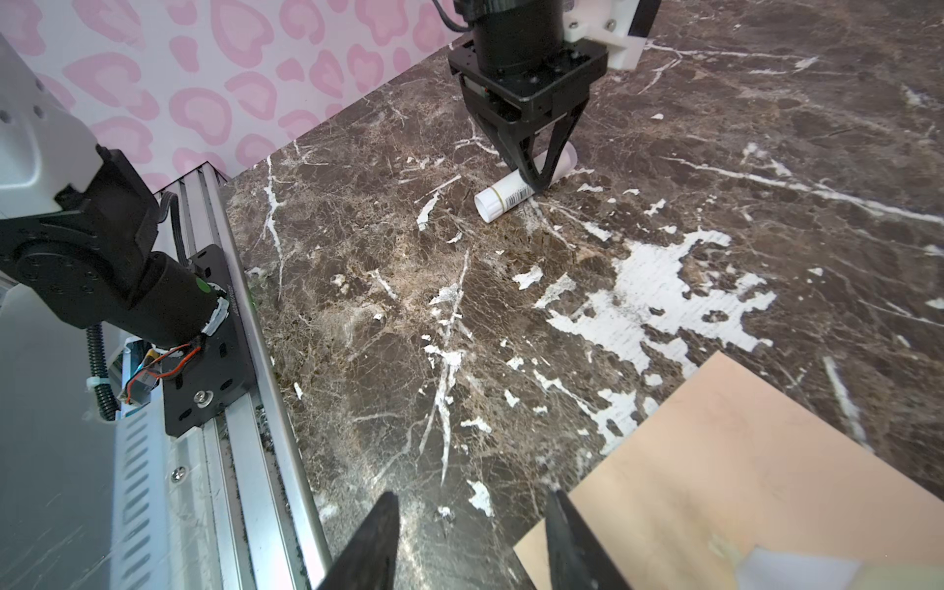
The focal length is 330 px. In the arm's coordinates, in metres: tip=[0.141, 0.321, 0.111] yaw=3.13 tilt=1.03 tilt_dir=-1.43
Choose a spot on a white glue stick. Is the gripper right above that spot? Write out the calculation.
White glue stick: at (509, 191)
Where the gripper would land: (514, 497)
Gap right in the image ≈ 0.015 m
Gap up in the image ≈ 0.213 m
Image right, in the arm's axes = (cos(yaw), sin(yaw)) = (cos(3.13), sin(3.13)) = (-1.000, 0.012)
Image up, in the arm's axes = (-sin(yaw), cos(yaw)) = (-0.012, -1.000)
Move = gap right × image right + gap up × image up = 0.015 × (-1.000, 0.012) + 0.213 × (-0.012, -1.000) = (-0.018, -0.213) m
New position = tip + move = (0.141, 0.321) + (-0.018, -0.213) = (0.123, 0.108) m
Length of the move = √((-0.018)² + (-0.213)²) = 0.214 m
Lined up (within 0.02 m)? 0.214 ≥ 0.02, so no
